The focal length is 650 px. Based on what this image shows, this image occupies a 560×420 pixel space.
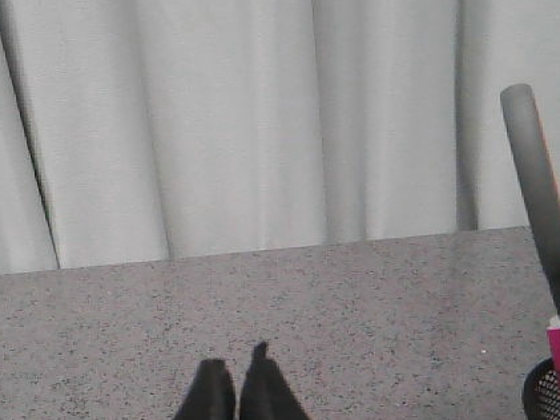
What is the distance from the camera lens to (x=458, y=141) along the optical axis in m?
0.671

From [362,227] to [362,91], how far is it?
140 mm

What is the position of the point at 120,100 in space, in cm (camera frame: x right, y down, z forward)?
(-14.0, -9.7, 57.1)

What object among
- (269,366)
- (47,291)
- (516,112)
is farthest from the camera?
(47,291)

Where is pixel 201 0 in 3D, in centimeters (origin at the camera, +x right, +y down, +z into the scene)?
(-7.0, -18.6, 58.3)

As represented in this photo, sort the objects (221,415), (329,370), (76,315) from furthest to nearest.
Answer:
(76,315)
(329,370)
(221,415)

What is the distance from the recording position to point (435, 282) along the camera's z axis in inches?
22.88

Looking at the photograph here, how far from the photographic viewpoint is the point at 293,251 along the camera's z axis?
2.111 feet

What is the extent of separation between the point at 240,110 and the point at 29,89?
0.609 ft

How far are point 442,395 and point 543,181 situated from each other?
0.246 metres

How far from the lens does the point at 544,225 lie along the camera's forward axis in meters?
0.236

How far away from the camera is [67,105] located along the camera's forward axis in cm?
56.0

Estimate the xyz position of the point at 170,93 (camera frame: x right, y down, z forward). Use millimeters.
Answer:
(-103, -110, 614)

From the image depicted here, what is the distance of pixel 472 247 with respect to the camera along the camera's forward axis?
642 millimetres

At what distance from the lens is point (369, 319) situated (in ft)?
1.730

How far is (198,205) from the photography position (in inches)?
25.72

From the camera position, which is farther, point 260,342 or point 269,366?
point 260,342

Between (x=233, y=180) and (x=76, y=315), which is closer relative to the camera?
(x=76, y=315)

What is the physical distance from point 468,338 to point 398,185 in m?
0.191

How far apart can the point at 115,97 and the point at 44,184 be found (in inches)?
4.19

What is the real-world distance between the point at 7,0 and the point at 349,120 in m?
0.319

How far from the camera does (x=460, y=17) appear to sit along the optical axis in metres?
0.630

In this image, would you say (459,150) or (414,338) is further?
(459,150)
